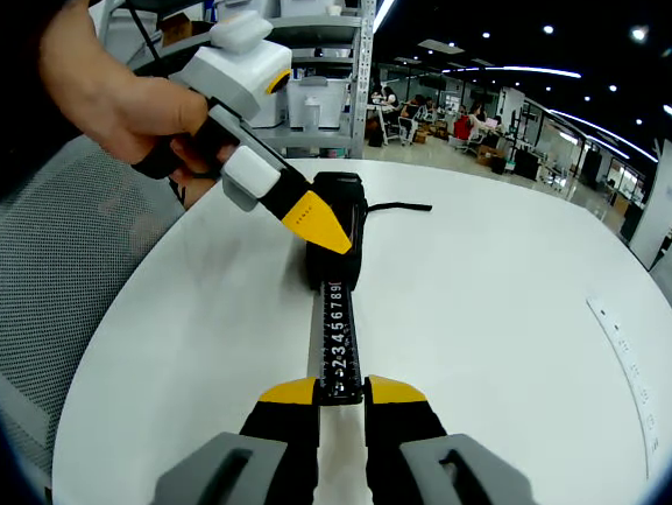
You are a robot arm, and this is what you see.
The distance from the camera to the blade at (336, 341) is 5.5 inches.
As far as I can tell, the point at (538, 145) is 146.1 inches from the camera.
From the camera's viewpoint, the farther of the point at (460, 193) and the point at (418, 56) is the point at (418, 56).
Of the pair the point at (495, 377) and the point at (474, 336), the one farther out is the point at (474, 336).
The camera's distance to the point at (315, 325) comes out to 7.1 inches.
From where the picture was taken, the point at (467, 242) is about 11.3 inches away.
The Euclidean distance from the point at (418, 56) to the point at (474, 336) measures 266.4 inches.
